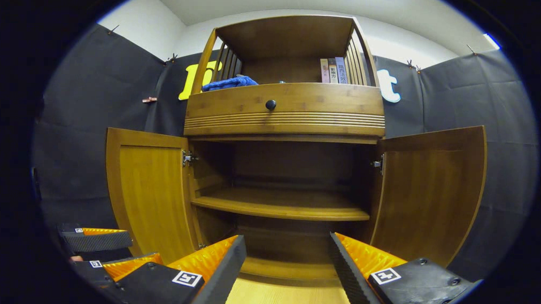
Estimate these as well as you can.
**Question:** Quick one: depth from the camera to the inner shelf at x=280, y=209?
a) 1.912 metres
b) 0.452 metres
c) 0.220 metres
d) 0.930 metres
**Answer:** b

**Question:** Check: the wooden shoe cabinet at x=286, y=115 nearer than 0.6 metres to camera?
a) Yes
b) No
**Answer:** a

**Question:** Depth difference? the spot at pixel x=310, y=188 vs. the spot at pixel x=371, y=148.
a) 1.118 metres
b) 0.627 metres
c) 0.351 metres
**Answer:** c

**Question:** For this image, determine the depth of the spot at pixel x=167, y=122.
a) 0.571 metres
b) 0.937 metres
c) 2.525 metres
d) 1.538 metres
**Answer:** b

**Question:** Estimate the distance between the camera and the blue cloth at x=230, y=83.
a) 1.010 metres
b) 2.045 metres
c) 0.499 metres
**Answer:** c

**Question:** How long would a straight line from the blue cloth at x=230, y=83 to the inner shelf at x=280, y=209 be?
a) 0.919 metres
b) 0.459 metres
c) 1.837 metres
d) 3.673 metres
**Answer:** b

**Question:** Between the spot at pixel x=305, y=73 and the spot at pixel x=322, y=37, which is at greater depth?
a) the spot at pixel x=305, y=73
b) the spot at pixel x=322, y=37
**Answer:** a

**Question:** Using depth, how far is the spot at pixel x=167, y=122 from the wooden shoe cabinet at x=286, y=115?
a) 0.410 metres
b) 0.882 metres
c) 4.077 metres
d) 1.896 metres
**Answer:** b

